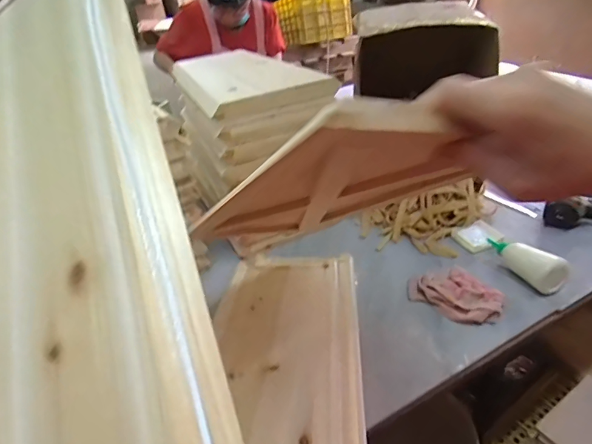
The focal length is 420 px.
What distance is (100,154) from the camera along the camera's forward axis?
221 mm

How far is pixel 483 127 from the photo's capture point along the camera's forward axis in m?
0.258

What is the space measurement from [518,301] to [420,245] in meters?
0.199

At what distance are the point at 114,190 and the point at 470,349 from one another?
0.586 meters

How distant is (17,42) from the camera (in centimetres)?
29.3

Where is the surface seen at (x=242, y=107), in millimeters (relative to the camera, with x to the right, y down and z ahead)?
(-92, -195, 719)

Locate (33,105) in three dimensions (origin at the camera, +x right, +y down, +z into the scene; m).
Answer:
(-0.166, -0.074, 0.266)

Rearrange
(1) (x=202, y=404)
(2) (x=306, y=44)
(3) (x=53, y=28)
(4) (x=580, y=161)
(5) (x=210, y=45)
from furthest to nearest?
1. (2) (x=306, y=44)
2. (5) (x=210, y=45)
3. (3) (x=53, y=28)
4. (4) (x=580, y=161)
5. (1) (x=202, y=404)

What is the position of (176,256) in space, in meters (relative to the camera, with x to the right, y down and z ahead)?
(-0.057, 0.016, 0.199)

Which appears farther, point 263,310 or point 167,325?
point 263,310

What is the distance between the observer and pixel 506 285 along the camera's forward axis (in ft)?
2.380

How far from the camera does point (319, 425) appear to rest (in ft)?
1.699

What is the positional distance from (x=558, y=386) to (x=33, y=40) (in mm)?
1155

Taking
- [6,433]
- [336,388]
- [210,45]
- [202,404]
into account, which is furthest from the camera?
[210,45]

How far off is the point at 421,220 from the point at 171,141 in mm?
516

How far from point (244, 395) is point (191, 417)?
1.383 ft

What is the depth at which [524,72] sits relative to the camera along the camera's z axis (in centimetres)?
24.1

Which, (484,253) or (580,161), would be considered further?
(484,253)

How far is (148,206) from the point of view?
20.9 centimetres

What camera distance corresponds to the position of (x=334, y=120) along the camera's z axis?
238 mm

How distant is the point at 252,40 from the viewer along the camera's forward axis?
1.560 metres

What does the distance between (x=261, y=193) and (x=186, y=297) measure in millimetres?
280

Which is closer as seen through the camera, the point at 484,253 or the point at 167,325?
the point at 167,325
